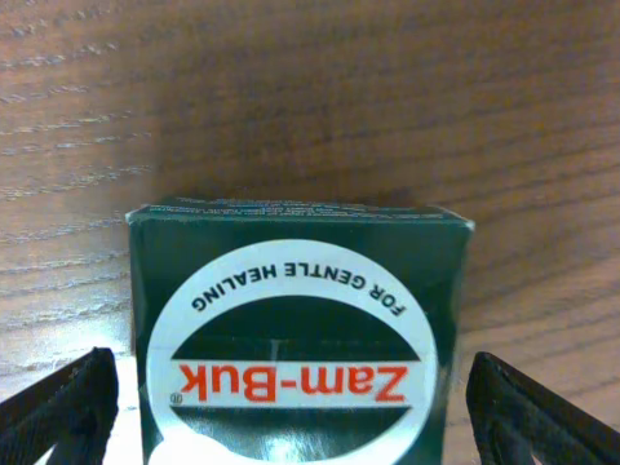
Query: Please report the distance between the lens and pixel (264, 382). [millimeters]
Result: about 78mm
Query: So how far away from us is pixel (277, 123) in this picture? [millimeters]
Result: about 96mm
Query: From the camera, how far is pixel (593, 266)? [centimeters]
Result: about 10.9cm
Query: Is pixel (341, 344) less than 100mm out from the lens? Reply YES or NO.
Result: YES
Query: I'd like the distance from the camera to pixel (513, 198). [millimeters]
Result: about 104mm
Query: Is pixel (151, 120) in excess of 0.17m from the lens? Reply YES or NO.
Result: NO
